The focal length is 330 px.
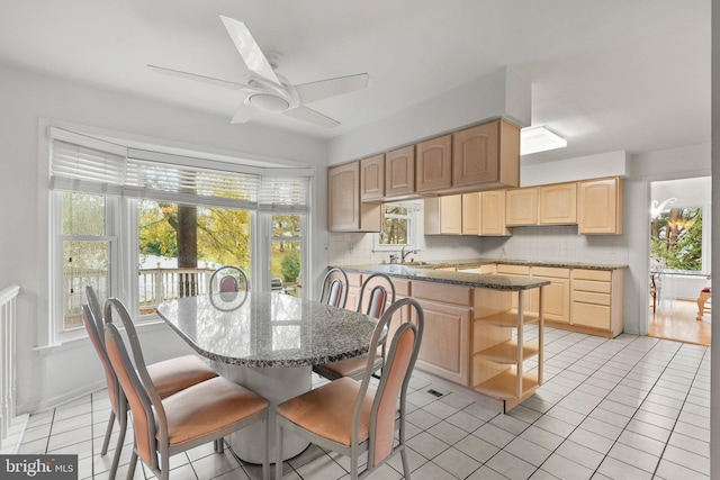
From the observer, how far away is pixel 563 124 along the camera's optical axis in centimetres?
344

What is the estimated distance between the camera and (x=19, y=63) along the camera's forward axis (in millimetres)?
2311

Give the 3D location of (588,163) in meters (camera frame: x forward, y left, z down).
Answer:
(4.70, -3.22, -1.08)

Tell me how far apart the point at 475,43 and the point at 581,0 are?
56 cm

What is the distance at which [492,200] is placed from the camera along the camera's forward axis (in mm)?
5703

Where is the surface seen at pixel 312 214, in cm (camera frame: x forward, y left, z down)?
(404, 58, -31)

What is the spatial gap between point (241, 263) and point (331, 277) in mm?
1057

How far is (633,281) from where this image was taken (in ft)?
15.1

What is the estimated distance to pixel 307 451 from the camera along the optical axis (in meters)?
1.98

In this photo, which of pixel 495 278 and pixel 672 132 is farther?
pixel 672 132

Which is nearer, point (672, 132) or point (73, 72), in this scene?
point (73, 72)

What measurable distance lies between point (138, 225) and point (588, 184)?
559 cm

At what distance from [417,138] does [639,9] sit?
1.64 meters

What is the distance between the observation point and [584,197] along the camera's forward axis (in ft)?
15.7

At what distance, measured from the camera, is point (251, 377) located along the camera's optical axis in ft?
5.97

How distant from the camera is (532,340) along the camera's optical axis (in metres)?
4.11

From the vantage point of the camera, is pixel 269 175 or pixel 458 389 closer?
pixel 458 389

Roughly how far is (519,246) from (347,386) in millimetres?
5082

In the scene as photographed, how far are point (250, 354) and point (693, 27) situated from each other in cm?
292

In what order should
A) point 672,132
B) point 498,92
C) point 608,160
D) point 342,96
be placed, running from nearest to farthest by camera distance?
point 498,92
point 342,96
point 672,132
point 608,160

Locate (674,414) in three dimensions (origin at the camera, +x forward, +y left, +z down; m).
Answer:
(2.43, -2.29, 1.27)

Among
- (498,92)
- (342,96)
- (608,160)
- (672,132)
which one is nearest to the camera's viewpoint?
(498,92)

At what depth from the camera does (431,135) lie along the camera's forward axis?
2.94m
